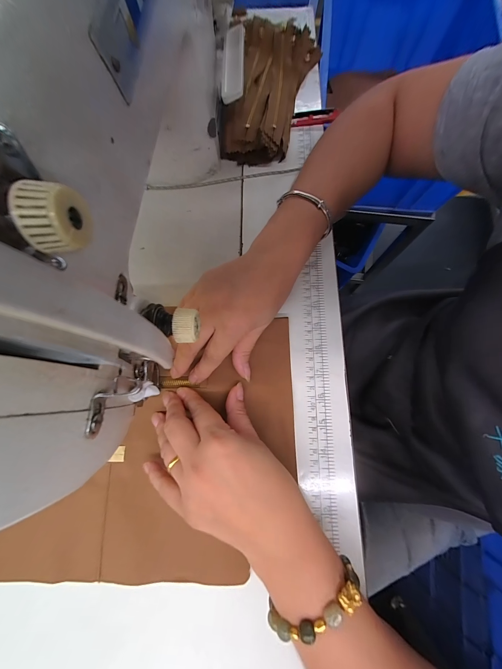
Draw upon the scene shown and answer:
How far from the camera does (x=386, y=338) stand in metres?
0.417

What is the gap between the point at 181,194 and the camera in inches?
12.30

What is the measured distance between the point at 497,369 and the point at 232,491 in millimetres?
225

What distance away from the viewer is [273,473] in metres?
0.185

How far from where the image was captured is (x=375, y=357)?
1.378ft

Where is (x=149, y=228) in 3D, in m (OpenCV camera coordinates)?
(-0.125, -0.131, 0.298)

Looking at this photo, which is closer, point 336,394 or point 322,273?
point 336,394

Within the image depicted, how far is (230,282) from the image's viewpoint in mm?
211

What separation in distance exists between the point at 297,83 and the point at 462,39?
590 millimetres

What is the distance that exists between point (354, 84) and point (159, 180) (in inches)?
26.82

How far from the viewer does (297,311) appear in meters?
0.272

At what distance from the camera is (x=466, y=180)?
22.7cm

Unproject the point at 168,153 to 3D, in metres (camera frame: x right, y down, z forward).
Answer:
(-0.094, -0.205, 0.272)

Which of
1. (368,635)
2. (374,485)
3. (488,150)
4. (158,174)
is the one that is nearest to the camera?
(368,635)

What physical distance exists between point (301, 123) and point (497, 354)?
35.9cm

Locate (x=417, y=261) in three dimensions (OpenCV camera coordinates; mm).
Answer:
(681, -299, 988)

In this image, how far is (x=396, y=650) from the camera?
0.157 metres

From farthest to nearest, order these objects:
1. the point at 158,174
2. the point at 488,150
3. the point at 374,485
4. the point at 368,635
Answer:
the point at 374,485 > the point at 158,174 > the point at 488,150 > the point at 368,635

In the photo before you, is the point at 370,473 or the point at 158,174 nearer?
the point at 158,174

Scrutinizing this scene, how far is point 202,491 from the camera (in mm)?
171

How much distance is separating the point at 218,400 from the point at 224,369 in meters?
0.032

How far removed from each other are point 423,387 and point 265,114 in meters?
0.431

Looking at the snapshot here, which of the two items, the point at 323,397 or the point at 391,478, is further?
the point at 391,478
